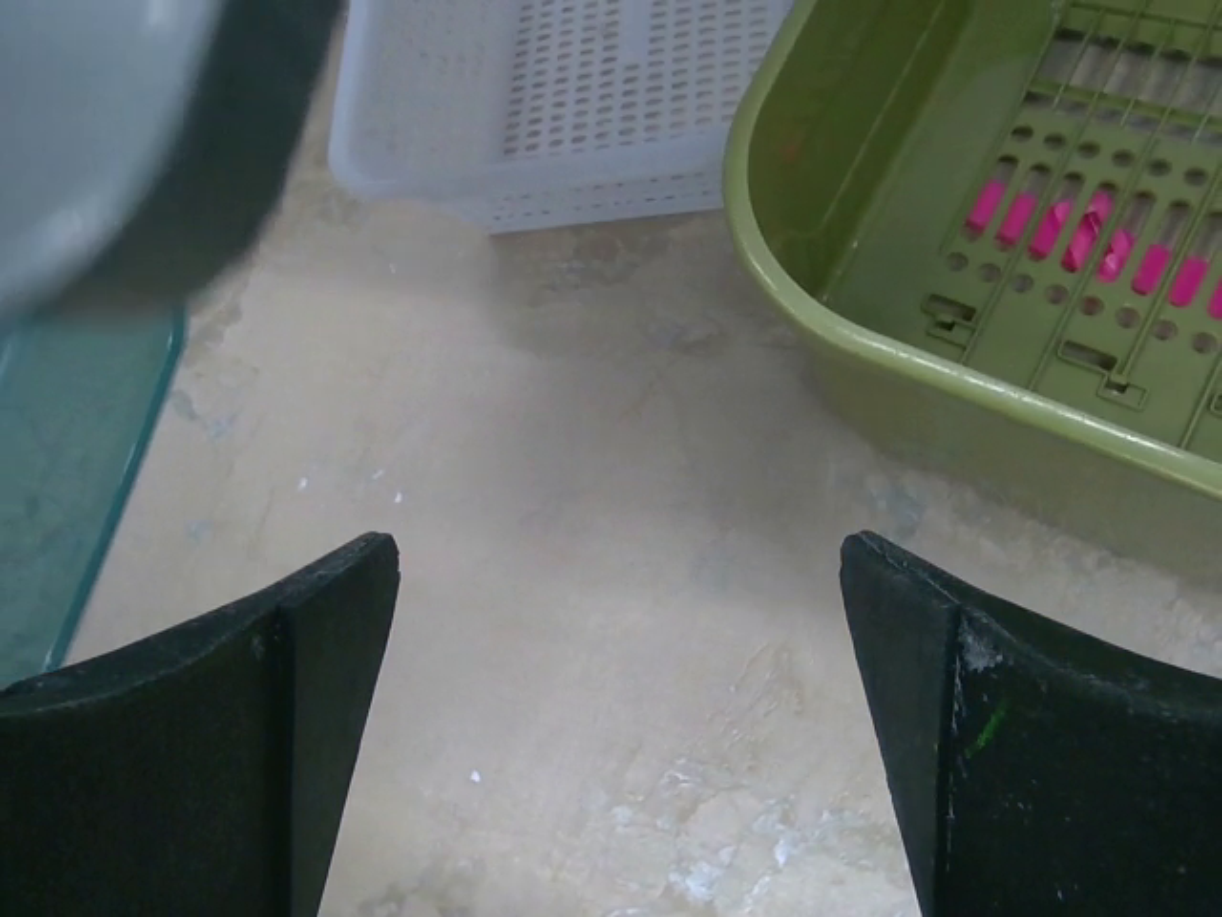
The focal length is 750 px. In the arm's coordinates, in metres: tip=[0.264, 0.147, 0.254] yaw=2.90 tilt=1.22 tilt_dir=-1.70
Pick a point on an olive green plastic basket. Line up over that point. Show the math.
Olive green plastic basket: pixel (974, 186)
Spot straight below the gripper: (766, 640)
Gap right in the picture ≈ 0.123 m
Gap up in the picture ≈ 0.218 m
Picture right, in the arm's axes = (cos(yaw), sin(yaw)) = (cos(2.90), sin(2.90)) = (-0.971, 0.239)
Picture up, in the arm's axes = (-sin(yaw), cos(yaw)) = (-0.239, -0.971)
Move = gap right · picture right + gap up · picture up = 0.123 · (-0.971, 0.239) + 0.218 · (-0.239, -0.971) = (-0.172, -0.182) m
New position = tip + move = (0.264, 0.147) + (-0.172, -0.182) = (0.092, -0.035) m
Length of the move = √((-0.172)² + (-0.182)²) = 0.250 m
Lined up to begin with (within 0.02 m)? 0.250 ≥ 0.02, so no
